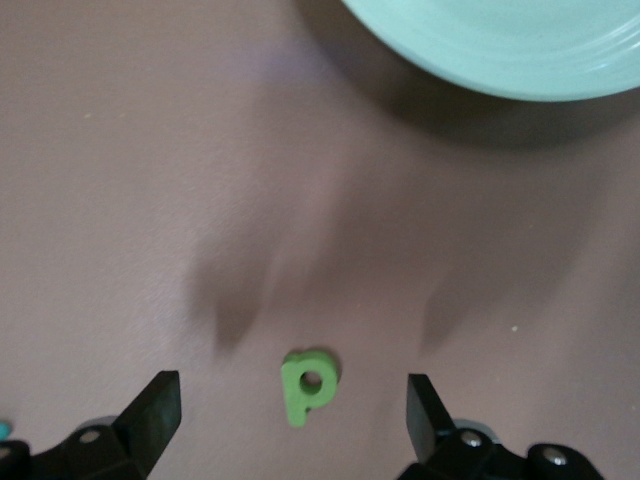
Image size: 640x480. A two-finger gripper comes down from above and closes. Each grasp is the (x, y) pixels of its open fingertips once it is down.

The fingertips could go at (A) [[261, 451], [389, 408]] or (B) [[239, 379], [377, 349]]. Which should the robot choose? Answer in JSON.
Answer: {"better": "B", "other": "misses"}

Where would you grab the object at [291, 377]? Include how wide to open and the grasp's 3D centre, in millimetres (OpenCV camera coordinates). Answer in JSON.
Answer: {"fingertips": [[261, 392], [361, 381]], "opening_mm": 47, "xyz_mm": [-5, 67, 179]}

